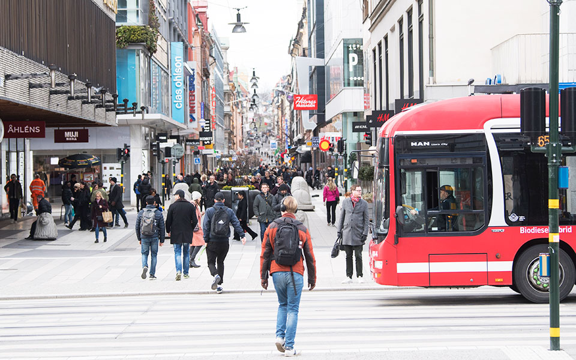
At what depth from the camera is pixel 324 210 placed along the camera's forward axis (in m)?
35.0

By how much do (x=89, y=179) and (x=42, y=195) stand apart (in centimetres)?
1826

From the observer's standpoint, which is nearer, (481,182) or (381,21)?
(481,182)

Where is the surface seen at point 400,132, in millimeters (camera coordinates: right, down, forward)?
(1750, -742, 11648)

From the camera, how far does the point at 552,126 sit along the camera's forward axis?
768 cm

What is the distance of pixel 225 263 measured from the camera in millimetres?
17484

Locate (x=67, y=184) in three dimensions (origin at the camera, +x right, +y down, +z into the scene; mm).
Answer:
(-8107, 165, 27531)

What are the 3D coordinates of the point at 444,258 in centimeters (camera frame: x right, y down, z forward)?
(238, 120, 1140)

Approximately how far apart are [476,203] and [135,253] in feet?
37.1

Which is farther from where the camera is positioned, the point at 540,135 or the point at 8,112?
the point at 8,112

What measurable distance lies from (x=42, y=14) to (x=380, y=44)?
14.3 m

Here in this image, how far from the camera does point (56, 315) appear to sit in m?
11.5

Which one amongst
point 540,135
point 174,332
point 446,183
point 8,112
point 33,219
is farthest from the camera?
point 33,219

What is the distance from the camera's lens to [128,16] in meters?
42.1

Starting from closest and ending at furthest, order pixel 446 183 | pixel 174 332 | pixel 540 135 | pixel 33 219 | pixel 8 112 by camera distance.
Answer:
pixel 540 135 < pixel 174 332 < pixel 446 183 < pixel 8 112 < pixel 33 219

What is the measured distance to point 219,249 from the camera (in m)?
13.3

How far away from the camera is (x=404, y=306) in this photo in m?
11.6

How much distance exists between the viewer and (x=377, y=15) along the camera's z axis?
31547mm

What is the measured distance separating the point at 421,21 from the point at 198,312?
14835 millimetres

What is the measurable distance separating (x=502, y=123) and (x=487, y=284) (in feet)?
8.18

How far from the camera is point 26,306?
12.7m

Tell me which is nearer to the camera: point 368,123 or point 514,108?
point 514,108

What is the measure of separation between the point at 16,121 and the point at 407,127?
63.7ft
